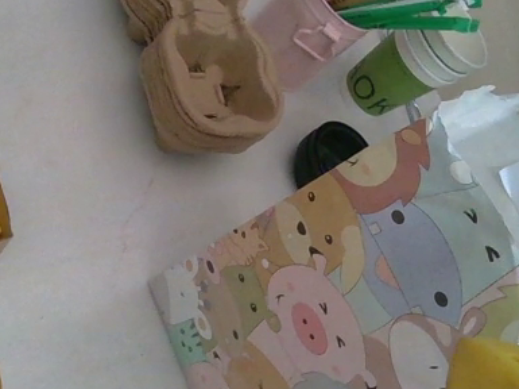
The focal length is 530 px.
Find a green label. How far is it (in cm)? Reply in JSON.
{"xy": [382, 83], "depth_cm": 58.4}
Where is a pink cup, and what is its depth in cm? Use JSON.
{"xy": [303, 34], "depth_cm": 50.4}
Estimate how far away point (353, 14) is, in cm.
48.8
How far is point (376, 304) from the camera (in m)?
0.234
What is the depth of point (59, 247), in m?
0.375
